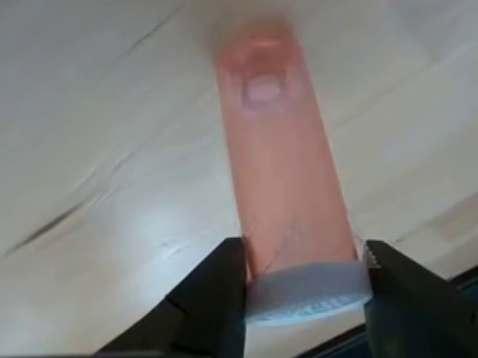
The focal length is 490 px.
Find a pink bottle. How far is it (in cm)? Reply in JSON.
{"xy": [308, 271], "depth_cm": 8.6}
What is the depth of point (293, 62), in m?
0.114
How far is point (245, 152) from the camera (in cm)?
10.5
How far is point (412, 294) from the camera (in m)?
0.075
